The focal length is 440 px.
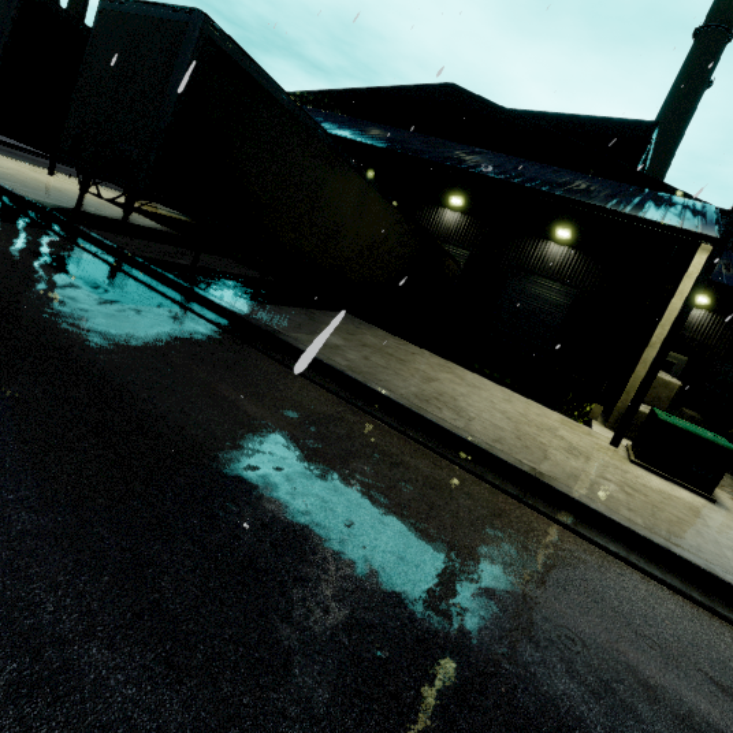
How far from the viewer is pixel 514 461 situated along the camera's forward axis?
20.2 ft

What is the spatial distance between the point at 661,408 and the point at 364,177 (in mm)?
10526

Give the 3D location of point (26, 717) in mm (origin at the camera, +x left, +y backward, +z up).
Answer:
(1413, -1916, -1457)

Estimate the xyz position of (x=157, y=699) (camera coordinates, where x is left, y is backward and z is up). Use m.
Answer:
(0.98, -2.14, -1.56)

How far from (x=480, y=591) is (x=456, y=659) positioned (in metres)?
0.83

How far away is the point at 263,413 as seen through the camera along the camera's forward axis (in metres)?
5.40

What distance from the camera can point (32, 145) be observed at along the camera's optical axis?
374 inches

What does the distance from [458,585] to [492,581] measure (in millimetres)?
417

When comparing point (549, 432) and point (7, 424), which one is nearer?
point (7, 424)

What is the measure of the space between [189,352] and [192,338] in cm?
67

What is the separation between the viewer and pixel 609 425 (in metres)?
12.4

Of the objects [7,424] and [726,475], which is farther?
[726,475]

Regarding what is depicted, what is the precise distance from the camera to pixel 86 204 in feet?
49.3

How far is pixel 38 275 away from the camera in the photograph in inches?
284

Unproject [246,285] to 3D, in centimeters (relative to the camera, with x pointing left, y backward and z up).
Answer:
(316, -1167, 219)

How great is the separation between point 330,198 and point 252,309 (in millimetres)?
3510

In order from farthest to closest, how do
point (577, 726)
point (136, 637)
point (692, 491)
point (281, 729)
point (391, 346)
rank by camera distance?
point (391, 346), point (692, 491), point (577, 726), point (136, 637), point (281, 729)

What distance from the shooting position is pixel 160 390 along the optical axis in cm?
502

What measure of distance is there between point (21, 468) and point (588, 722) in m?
4.20

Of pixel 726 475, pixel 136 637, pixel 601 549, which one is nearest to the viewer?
pixel 136 637

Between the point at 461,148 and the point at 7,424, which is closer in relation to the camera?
the point at 7,424

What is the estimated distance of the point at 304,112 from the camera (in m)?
8.76

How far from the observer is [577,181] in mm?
15431
